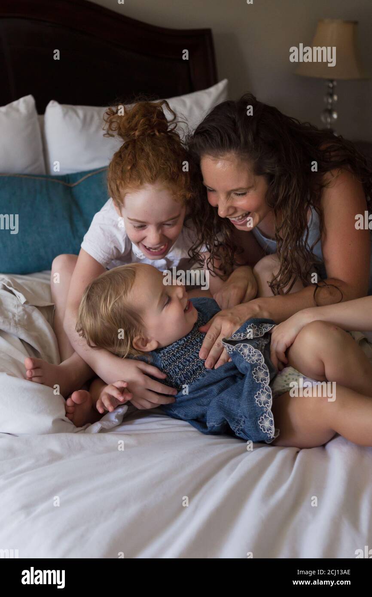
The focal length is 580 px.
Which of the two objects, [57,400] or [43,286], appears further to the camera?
[43,286]

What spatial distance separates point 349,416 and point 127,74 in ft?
6.47

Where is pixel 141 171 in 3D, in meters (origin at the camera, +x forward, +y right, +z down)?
(1.45, -0.11, -0.32)

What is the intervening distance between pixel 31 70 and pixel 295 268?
60.3 inches

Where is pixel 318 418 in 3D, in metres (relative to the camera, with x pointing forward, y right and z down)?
(1.18, 0.27, 0.24)

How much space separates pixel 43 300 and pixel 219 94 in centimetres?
125

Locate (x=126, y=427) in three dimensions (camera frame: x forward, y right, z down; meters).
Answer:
(1.34, -0.14, 0.30)

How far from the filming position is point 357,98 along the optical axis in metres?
3.28

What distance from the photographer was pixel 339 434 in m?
1.21

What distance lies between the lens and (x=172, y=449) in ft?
3.85

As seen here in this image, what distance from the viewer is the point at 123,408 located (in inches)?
53.8

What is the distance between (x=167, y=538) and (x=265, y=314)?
709mm

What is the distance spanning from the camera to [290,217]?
149 cm

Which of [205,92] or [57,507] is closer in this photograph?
[57,507]

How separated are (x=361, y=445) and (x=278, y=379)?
229 millimetres

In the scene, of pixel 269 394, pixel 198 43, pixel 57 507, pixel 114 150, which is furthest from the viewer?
pixel 198 43

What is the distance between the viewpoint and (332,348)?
1.21 meters

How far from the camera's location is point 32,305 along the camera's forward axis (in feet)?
5.39

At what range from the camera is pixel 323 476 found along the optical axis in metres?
1.08

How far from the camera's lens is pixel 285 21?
2996mm

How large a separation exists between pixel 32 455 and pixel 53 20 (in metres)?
1.94

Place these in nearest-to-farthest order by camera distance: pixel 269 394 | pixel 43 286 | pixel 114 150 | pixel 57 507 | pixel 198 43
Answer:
pixel 57 507 → pixel 269 394 → pixel 43 286 → pixel 114 150 → pixel 198 43

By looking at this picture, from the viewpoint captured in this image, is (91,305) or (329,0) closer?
(91,305)
